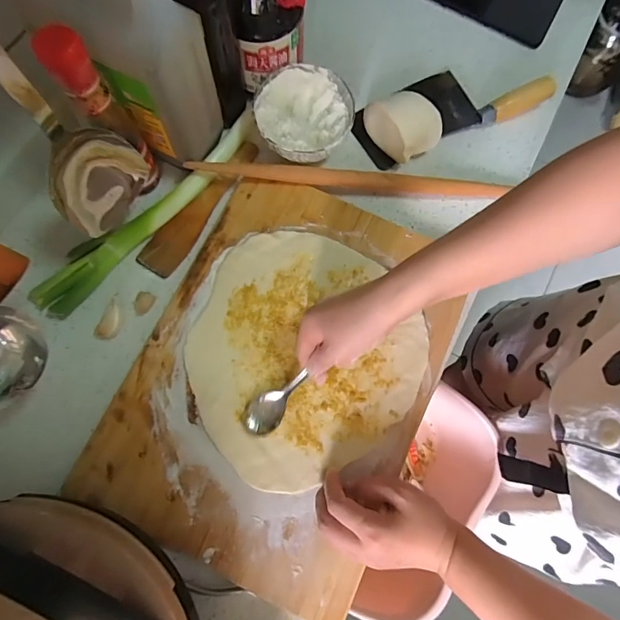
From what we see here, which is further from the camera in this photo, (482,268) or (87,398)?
(87,398)

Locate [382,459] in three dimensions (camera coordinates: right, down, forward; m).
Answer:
(0.076, 0.157, 0.415)

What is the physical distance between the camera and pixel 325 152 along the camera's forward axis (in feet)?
1.552

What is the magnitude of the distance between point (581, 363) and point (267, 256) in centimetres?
31.7

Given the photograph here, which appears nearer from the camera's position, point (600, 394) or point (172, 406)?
point (600, 394)

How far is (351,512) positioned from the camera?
1.155ft

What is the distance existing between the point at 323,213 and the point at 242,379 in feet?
0.714

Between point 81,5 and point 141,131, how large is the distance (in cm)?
12.7

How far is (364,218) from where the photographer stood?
0.480 metres

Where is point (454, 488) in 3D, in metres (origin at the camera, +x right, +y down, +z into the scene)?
(0.219, 0.270, 0.599)

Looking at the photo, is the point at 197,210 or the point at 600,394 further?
the point at 197,210

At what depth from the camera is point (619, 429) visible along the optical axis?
24.2 cm

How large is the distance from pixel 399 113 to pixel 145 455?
0.480 m

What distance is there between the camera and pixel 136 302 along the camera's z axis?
17.80 inches

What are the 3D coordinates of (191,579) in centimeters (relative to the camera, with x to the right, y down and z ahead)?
(-11.7, 26.6, 39.2)

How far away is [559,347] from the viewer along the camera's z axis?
448mm

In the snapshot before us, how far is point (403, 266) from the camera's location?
32.1cm

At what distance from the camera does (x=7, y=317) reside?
342 mm

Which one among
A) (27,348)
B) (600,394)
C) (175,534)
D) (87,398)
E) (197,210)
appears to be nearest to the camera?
(600,394)

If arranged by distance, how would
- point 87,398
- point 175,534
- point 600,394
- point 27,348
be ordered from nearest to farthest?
1. point 600,394
2. point 27,348
3. point 175,534
4. point 87,398

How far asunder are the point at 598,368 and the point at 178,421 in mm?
374

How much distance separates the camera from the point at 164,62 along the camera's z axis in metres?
0.355

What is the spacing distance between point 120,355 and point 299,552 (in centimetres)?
28.5
